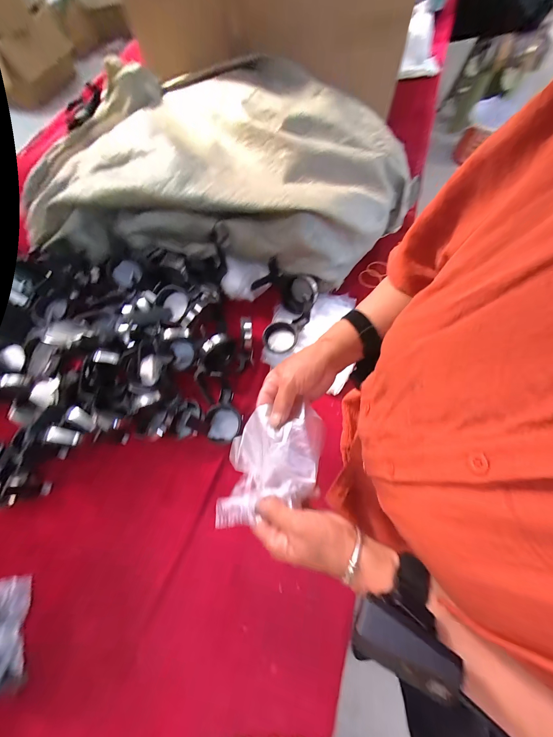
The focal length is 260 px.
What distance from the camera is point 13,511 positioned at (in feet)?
1.416

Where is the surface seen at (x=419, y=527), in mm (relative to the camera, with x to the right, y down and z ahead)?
(112, 124, 205)

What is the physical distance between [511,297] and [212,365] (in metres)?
0.433

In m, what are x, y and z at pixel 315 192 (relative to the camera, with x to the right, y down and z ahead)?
(0.070, -0.318, 0.467)

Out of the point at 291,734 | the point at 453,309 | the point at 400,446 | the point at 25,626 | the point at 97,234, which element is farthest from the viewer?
the point at 97,234

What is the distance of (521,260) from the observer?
15.4 centimetres

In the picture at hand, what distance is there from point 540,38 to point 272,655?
2.415 metres

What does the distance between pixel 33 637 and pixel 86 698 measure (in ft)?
0.371

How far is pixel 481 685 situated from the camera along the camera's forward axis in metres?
0.190

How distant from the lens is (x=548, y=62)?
131.6 centimetres

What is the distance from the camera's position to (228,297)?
0.589 metres

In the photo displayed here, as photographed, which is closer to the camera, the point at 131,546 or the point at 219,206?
the point at 131,546

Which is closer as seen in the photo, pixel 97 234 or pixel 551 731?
pixel 551 731

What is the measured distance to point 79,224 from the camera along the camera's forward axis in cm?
54.0

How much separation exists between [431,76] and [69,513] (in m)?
1.414

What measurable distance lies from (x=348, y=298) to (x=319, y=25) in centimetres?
55.0

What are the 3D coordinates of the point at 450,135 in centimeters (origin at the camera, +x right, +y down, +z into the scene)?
(102.2, -137.0, 151.5)

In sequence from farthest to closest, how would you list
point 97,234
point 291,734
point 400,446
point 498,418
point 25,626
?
point 97,234, point 25,626, point 291,734, point 400,446, point 498,418

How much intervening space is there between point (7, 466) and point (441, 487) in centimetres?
65.0

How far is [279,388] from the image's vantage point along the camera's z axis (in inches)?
12.45

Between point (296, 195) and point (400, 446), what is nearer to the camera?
point (400, 446)

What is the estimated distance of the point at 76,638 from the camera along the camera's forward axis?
380mm

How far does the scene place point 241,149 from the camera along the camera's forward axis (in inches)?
20.55
